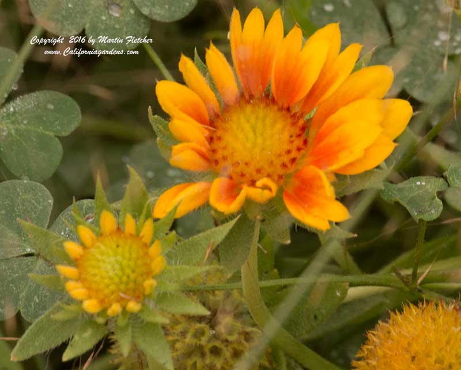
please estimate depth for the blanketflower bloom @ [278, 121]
~27.8 centimetres
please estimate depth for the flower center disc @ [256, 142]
~27.1 centimetres
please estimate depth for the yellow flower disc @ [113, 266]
~25.0 centimetres
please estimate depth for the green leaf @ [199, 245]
~25.9 centimetres
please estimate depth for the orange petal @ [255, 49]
~27.8 centimetres
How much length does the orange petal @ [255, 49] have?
~2.1 centimetres
